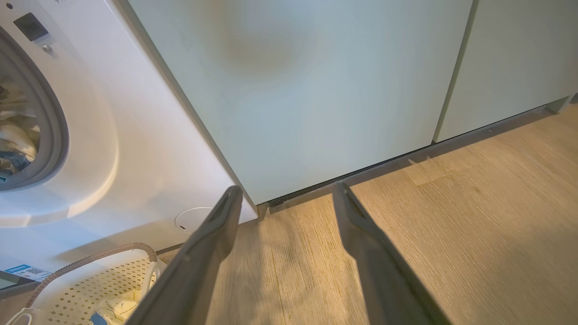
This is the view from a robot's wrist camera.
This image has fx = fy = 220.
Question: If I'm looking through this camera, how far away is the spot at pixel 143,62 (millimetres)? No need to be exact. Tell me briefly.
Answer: Depth: 249 millimeters.

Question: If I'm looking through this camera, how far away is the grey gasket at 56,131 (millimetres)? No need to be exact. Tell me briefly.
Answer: Depth: 295 millimeters.

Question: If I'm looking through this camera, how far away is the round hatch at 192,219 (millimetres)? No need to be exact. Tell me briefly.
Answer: Depth: 470 millimeters.

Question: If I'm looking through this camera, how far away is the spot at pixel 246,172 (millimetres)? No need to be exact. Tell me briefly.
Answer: Depth: 410 millimeters.

